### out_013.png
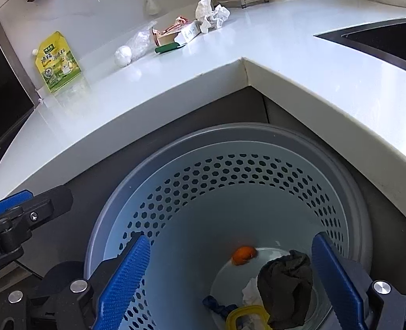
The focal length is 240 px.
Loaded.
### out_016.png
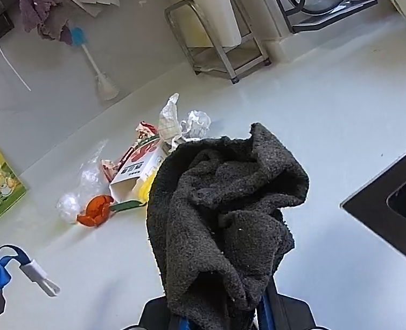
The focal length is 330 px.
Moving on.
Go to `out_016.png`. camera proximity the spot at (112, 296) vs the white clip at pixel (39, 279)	white clip at pixel (39, 279)
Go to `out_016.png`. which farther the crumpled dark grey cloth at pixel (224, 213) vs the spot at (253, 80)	spot at (253, 80)
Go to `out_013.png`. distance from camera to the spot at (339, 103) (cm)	14
